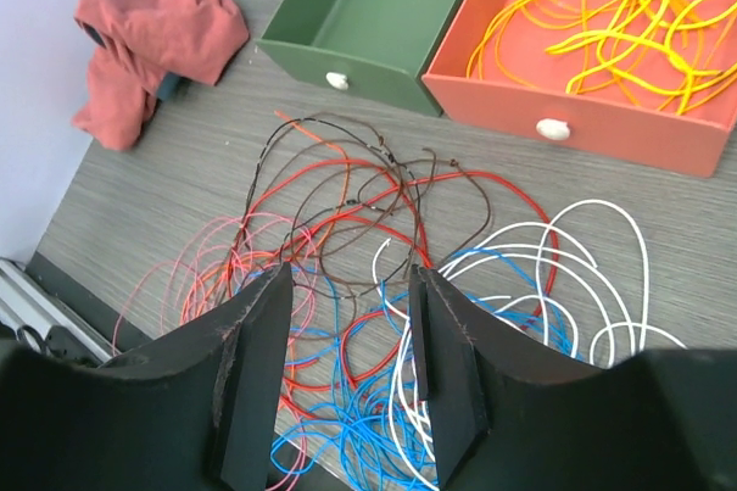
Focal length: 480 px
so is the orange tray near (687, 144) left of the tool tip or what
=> No.
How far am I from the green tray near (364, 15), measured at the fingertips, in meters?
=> About 0.395 meters.
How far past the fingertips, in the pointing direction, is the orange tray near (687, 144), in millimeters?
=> About 120 millimeters.
